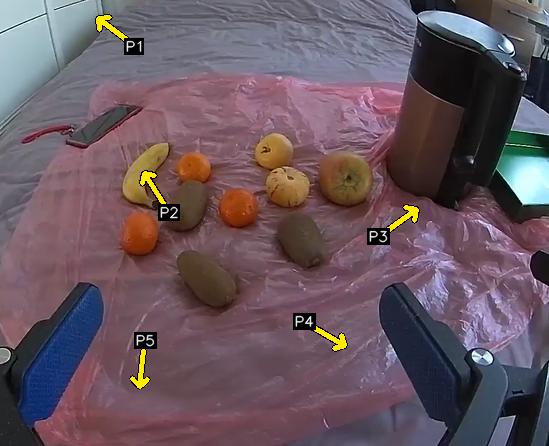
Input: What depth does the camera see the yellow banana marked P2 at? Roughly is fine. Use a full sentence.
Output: The yellow banana marked P2 appears at a camera distance of 42 cm.
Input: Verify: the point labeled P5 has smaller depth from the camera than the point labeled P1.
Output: yes
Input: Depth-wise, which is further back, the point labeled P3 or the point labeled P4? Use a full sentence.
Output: In this photo, of the point labeled P3 and the point labeled P4, the more distant one is the point labeled P3.
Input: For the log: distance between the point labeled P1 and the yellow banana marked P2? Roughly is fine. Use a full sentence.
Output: The vector from the point labeled P1 to the yellow banana marked P2 has a length of 172 cm.
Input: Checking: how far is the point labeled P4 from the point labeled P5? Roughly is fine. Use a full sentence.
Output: Between the point labeled P4 and the point labeled P5, the distance is 17 cm.
